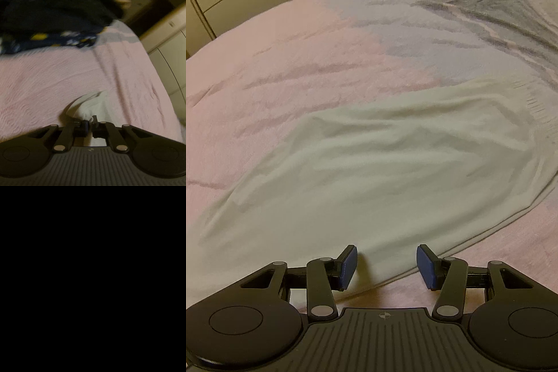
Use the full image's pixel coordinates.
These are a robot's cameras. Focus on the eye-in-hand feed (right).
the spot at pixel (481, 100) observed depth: 8.7 inches
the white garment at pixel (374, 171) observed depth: 8.0 inches
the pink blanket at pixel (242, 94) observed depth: 13.7 inches
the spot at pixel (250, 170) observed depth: 8.9 inches
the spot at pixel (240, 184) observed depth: 8.6 inches
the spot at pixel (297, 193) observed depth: 8.1 inches
